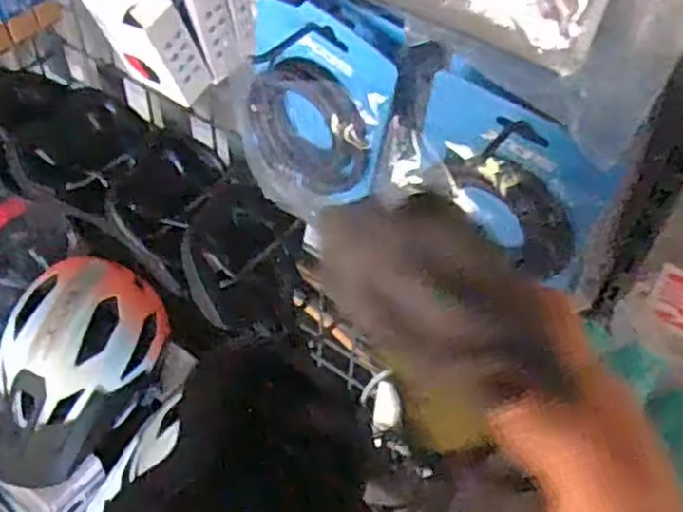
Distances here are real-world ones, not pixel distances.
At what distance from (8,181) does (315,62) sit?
0.47 metres

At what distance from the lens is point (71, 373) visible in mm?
963

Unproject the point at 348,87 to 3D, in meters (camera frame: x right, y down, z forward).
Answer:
(0.005, -0.122, 0.539)

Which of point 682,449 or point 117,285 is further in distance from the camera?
point 117,285

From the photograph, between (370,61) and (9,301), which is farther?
(9,301)

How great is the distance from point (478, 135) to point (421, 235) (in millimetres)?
222

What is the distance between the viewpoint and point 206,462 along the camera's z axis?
1.023 feet

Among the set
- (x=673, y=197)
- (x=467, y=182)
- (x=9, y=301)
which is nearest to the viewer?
(x=467, y=182)

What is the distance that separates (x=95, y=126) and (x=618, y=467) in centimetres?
73.5

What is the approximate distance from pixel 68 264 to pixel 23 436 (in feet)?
0.77

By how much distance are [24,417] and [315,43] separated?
69.5cm

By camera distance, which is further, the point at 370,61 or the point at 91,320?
the point at 91,320

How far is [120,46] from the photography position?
2.031 feet

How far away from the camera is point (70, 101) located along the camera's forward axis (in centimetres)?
84.1

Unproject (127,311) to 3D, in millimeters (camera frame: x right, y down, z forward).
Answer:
(-288, 74, 1003)

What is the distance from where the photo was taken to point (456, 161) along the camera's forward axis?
1.603 feet

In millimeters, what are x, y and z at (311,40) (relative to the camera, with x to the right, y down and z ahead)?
(-22, -156, 540)

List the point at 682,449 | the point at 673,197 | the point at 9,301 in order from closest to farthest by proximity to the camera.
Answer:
the point at 682,449, the point at 673,197, the point at 9,301

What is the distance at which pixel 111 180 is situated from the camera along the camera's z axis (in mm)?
780

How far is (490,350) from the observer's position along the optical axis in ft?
0.85

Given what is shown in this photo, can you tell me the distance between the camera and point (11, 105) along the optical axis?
0.82 metres

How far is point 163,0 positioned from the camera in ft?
1.88

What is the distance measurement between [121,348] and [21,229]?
0.828ft
